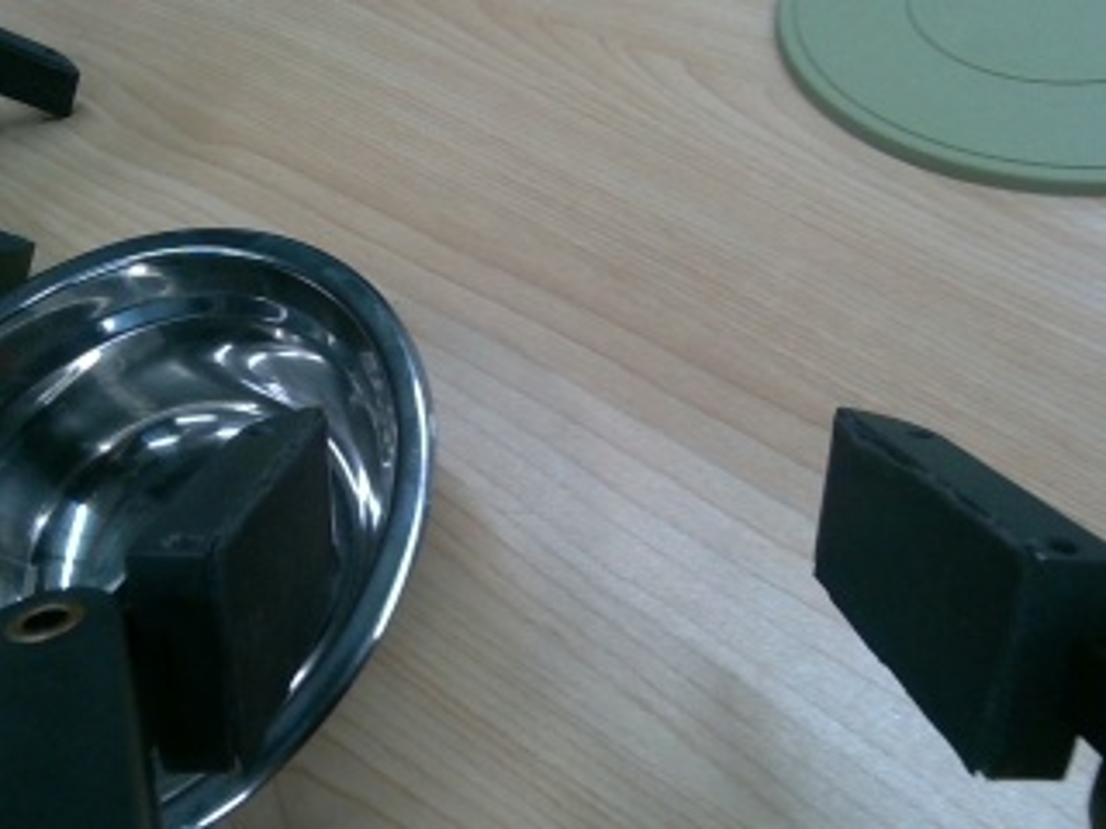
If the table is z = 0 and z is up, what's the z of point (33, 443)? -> ~27 mm.
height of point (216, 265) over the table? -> ~45 mm.
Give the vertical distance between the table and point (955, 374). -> ~0 mm.
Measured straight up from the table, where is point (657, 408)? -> ~0 mm.
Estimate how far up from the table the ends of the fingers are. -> ~62 mm.
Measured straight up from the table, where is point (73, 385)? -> ~31 mm.
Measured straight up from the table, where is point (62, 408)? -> ~28 mm.
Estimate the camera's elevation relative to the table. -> ~161 mm.
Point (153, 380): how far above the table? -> ~25 mm.
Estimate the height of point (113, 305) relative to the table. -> ~41 mm.
